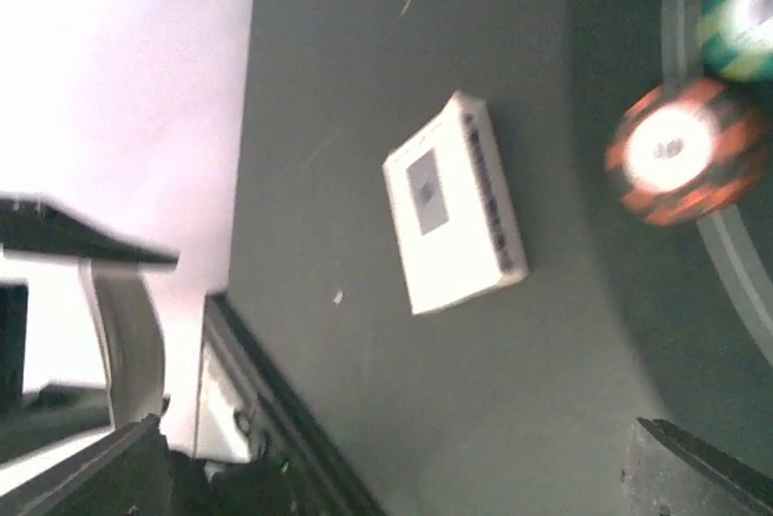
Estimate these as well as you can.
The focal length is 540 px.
After spinning the image a half circle, would the green chip located at column 768, row 7 lie left or right of centre?
A. right B. left
B
If this photo were mirrored left to right, would the red-brown chip located at column 686, row 147 end up on the left half?
A. no B. yes
B
